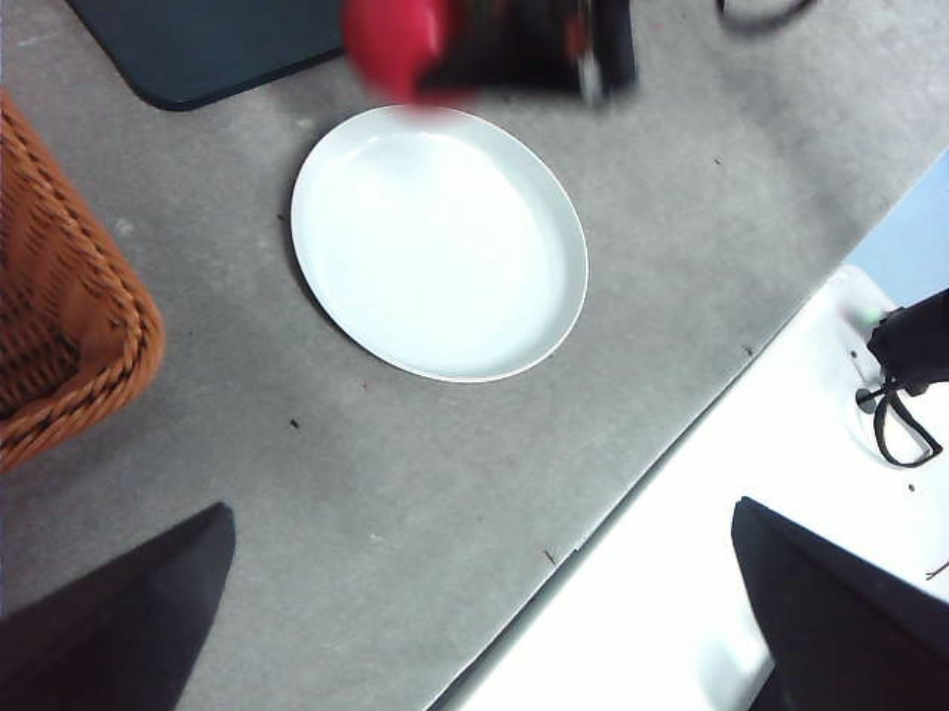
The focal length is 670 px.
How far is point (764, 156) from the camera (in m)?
0.573
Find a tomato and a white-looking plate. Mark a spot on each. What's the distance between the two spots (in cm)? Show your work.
Tomato: at (389, 37), depth ≈ 28.5 cm
White-looking plate: at (438, 245), depth ≈ 42.2 cm
Difference in the image plane ≈ 6.6 cm
Depth difference = 42.2 - 28.5 = 13.7 cm
Total distance = sqrt(difference in the image plane^2 + depth difference^2) = sqrt(6.6^2 + 13.7^2) = 15.2 cm
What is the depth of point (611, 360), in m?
0.445
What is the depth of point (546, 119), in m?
0.498
